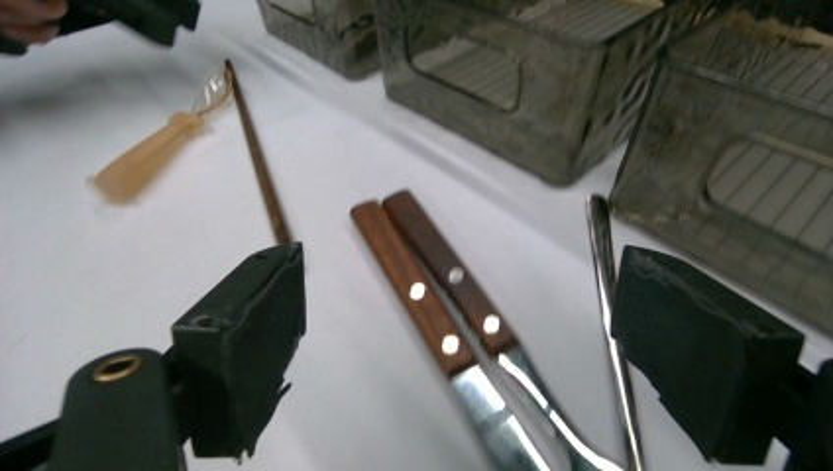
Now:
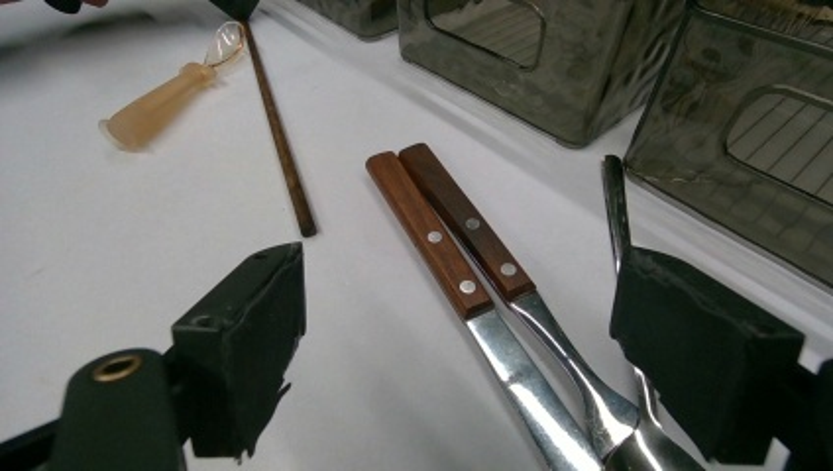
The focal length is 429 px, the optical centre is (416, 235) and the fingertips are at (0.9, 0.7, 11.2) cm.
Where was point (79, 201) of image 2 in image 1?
[65, 261]
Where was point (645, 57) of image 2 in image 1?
[625, 95]
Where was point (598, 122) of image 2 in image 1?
[581, 161]
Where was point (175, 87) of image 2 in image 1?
[163, 137]
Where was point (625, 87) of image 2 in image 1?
[607, 125]
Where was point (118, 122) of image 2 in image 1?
[106, 177]
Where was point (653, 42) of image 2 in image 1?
[632, 80]
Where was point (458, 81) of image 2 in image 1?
[443, 120]
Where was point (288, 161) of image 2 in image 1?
[274, 209]
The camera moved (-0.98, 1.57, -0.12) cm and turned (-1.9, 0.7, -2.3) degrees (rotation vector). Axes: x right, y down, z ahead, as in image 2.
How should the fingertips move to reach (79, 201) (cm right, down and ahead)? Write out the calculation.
In image 1: (65, 261)
Lens distortion: small
Corrected for the turn = (65, 261) rotated by (1.9, -0.7, 2.3) degrees = (56, 233)
Shift in y = 233 - 201 = 32 px
Pixels from centre = 233 - 235 = -2 px
Depth = (focal length * move down - pixels from centre * move ahead) / shift = (429 * 1.57 - (-2) * (-0.12)) / 32 = (673.53 - 0.24) / 32 = 673.29 / 32 = 21.0 cm
Right of the camera ~ -16.7 cm
Down from the camera ~ -1.7 cm
Offset = (right, down, depth) - fingertips = (-16.7, -1.7, 21.0) - (0.9, 0.7, 11.2) = (-17.6, -2.4, 9.8) cm
Between the fingers? no
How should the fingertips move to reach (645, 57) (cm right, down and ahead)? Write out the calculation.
In image 1: (625, 95)
Lens distortion: small
Corrected for the turn = (625, 95) rotated by (1.9, -0.7, 2.3) degrees = (627, 88)
Shift in y = 88 - 57 = 31 px
Pixels from centre = 88 - 235 = -147 px
Depth = (focal length * move down - pixels from centre * move ahead) / shift = (429 * 1.57 - (-147) * (-0.12)) / 31 = (673.53 - 17.64) / 31 = 655.89 / 31 = 21.2 cm
Right of the camera = (x - centre x) * depth / focal length = (645 - 416) * 21.2 / 429 = 11.3 cm
Down from the camera = (y - centre y) * depth / focal length = (57 - 235) * 21.2 / 429 = -8.8 cm
Offset = (right, down, depth) - fingertips = (11.3, -8.8, 21.2) - (0.9, 0.7, 11.2) = (10.4, -9.5, 10.0) cm
Between the fingers? no
